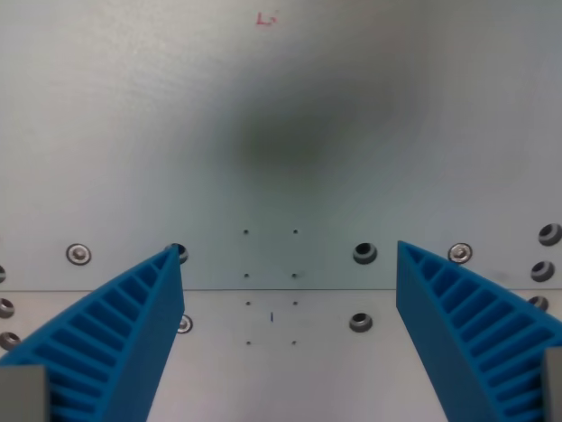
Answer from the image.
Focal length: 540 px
Question: Verify: the spot at [20, 85] has smaller depth from the camera than the screw at [360, 322].
Answer: yep

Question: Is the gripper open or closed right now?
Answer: It's open.

Question: Estimate how far from the lens the spot at [305, 91] is. Reply in plain English.
Answer: Around 36.5 centimeters.

Question: I need to know: is the spot at [244, 254] over 20 centimeters from the camera?
Answer: yep

Question: How far away does the flat grey metal plate at [290, 104] sit from the point where this was shot? Reply in plain English.
Answer: 36.9 centimeters, roughly.

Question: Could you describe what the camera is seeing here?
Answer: The view shows a smooth, pale grey surface with a straight seam running across it and a number of round holes and fittings near the seam. Two blue ribbed gripper fingers reach in from the lower left and lower right. There is a small red mark near the top, and a soft dark patch on the surface below it.

